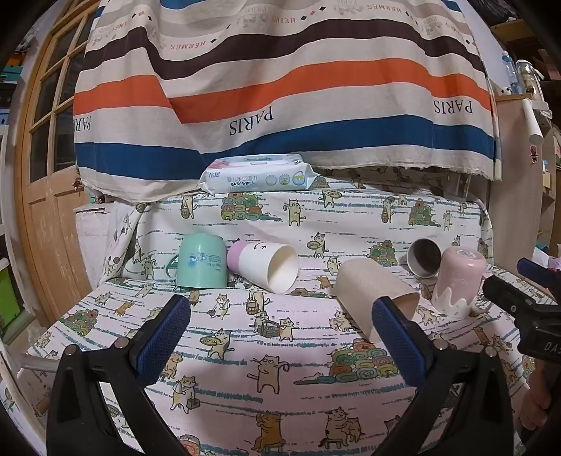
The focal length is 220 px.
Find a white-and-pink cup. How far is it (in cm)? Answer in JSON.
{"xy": [266, 263], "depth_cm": 30.5}
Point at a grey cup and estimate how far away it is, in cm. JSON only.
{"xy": [424, 257], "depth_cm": 39.5}
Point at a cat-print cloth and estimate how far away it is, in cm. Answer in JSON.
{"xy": [281, 386], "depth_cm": 16.7}
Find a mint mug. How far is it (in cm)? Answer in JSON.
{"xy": [199, 261], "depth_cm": 32.3}
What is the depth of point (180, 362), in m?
0.186
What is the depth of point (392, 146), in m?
0.374
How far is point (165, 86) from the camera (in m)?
0.325
